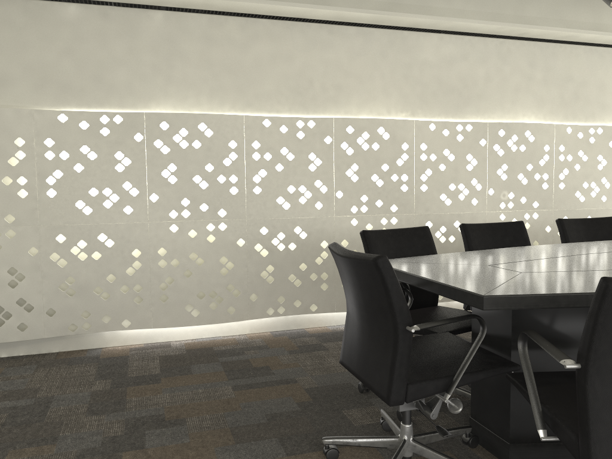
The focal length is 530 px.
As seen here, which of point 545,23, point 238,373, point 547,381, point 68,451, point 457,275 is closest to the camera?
point 547,381

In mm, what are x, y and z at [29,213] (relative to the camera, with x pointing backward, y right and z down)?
(-2997, -1563, -93)

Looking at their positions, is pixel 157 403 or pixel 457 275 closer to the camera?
pixel 457 275

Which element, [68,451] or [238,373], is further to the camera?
[238,373]

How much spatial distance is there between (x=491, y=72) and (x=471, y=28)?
413 millimetres

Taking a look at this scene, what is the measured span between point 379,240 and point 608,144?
2.80 meters

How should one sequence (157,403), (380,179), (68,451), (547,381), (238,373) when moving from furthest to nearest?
(380,179)
(238,373)
(157,403)
(68,451)
(547,381)

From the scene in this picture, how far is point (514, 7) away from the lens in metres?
3.91

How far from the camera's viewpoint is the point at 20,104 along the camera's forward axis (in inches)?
118

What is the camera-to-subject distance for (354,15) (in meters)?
3.31

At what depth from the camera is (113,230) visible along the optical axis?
3114 mm

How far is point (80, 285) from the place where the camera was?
3100 mm

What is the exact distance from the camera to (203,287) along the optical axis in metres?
3.31

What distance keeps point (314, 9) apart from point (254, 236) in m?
1.44

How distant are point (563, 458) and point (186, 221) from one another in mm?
2336

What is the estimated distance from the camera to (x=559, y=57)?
406 cm

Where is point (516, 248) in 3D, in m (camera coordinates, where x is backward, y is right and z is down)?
(-2.45, 0.97, 0.09)

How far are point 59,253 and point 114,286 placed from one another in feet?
1.18

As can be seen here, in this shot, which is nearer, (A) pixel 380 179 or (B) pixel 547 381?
(B) pixel 547 381

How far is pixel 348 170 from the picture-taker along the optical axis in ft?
11.8

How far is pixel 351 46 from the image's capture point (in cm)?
355

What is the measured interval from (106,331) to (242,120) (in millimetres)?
1539

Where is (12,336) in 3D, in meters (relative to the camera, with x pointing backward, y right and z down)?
(-3.00, -1.66, 0.60)
